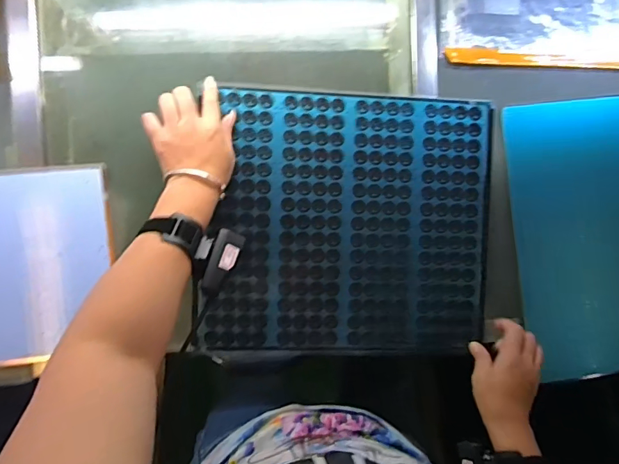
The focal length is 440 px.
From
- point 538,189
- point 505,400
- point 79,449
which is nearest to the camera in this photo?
point 79,449

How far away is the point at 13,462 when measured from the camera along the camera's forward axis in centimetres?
27.5

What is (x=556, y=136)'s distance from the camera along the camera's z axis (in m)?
0.943

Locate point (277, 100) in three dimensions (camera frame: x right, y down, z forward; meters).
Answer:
(-0.040, -0.172, 0.578)

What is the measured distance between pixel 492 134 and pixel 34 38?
60.0 centimetres

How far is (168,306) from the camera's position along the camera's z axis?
0.430 meters

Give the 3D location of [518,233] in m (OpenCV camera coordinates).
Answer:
(0.545, 0.005, 1.121)

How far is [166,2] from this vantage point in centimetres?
56.4

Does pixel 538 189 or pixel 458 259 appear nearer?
pixel 458 259

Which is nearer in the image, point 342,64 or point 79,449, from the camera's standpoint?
point 79,449

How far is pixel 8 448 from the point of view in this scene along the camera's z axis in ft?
0.931

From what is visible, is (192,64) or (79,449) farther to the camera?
(192,64)

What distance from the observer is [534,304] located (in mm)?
1127

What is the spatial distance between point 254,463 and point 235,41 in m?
0.490

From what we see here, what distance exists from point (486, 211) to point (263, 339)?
35.2cm

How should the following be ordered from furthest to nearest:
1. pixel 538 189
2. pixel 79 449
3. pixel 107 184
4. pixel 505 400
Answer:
pixel 538 189
pixel 107 184
pixel 505 400
pixel 79 449

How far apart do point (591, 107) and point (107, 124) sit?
836 millimetres

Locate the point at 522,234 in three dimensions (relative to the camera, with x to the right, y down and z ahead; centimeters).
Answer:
(55.2, 0.6, 111.5)

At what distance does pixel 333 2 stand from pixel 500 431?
1.902ft

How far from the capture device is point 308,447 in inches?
16.65

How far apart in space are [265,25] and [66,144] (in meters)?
0.297

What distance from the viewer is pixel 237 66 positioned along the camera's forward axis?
1.940ft

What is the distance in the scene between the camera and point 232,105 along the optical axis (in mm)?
574
